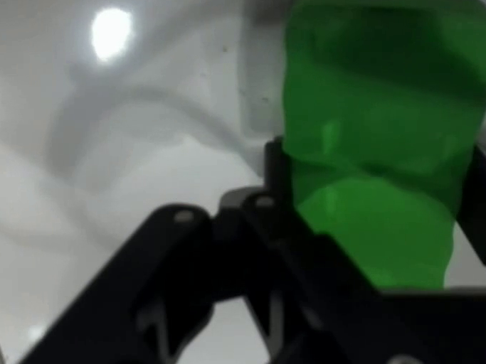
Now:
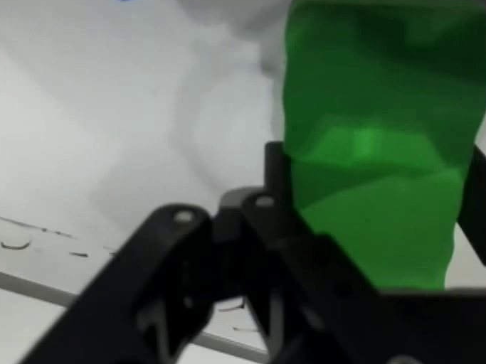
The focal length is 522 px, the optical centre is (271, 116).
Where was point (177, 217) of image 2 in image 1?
on the gripper
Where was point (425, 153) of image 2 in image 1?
moved
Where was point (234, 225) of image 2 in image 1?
on the gripper
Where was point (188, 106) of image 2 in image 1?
out of view
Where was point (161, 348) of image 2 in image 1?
on the gripper
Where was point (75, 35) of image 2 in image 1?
out of view
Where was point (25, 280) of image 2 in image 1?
out of view
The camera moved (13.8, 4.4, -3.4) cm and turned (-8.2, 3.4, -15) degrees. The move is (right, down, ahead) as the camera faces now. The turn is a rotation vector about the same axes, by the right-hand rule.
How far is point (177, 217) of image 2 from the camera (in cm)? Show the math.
Same point in image 1: it moves with the camera, so can't triangulate
Estimated depth ≈ 11.5 cm
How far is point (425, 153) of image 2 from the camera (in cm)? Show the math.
Same point in image 1: it moved, so can't triangulate
Estimated depth ≈ 14.7 cm
